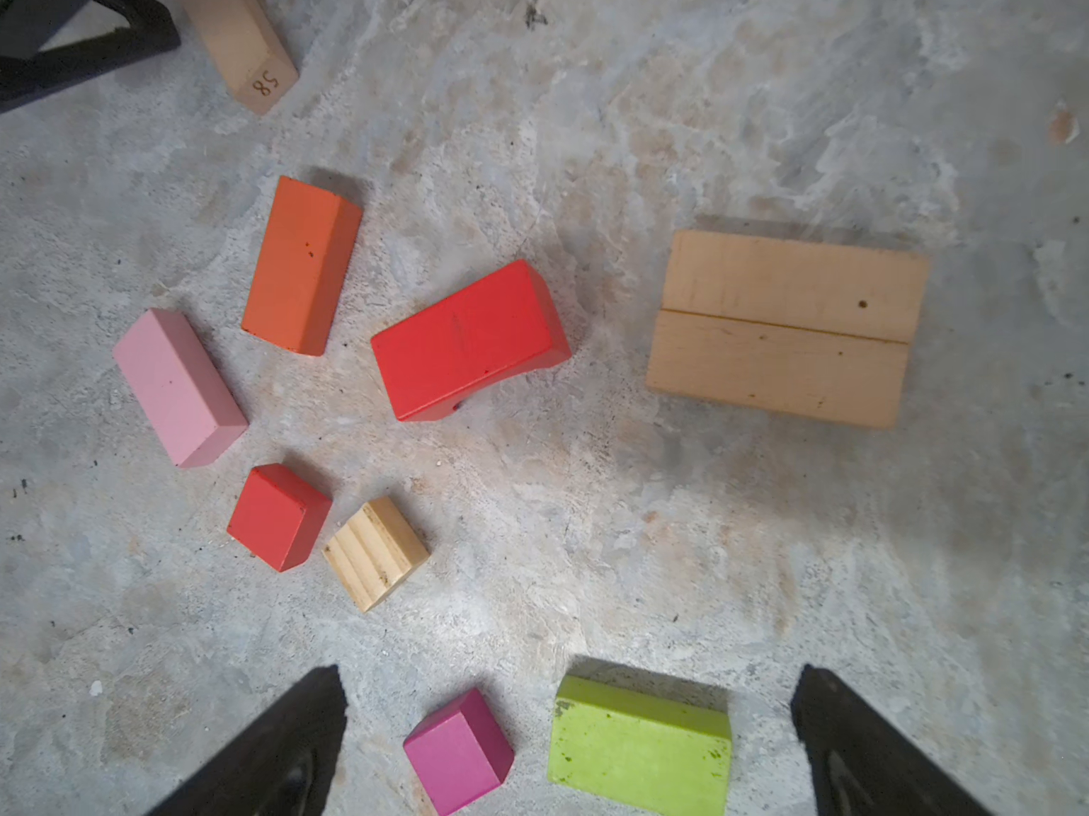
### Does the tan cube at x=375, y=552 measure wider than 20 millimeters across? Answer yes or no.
Yes.

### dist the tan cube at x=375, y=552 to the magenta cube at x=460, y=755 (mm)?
Roughly 78 millimeters.

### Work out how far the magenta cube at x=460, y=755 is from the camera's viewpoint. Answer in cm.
Roughly 17.8 centimeters.

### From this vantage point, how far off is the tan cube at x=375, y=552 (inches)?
Roughly 7.2 inches.

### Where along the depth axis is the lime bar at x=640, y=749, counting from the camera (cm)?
Roughly 16.4 centimeters.

